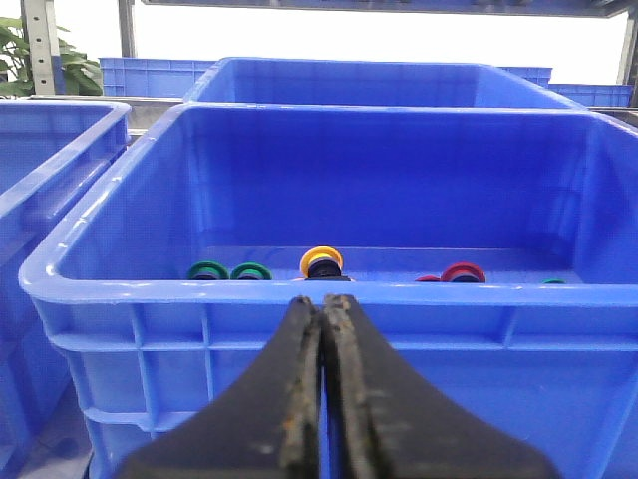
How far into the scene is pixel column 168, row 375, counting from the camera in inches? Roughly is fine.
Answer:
Approx. 9 in
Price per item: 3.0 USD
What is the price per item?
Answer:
The price per item is 3.0 USD.
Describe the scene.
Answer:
A large blue plastic bin fills most of the view, with a few round green, red, yellow and black objects partly visible inside it. More blue bins are beside and behind it, with green leaves at the upper left. A dark, blurry gripper reaches up from the bottom of the photo.
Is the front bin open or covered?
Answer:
The front bin is open at the top.
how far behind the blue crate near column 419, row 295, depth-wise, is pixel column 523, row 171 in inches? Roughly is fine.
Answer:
Approx. 12 in
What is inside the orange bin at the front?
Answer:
The front bin is blue, not orange, and it holds a few round objects in green, red, yellow and black.
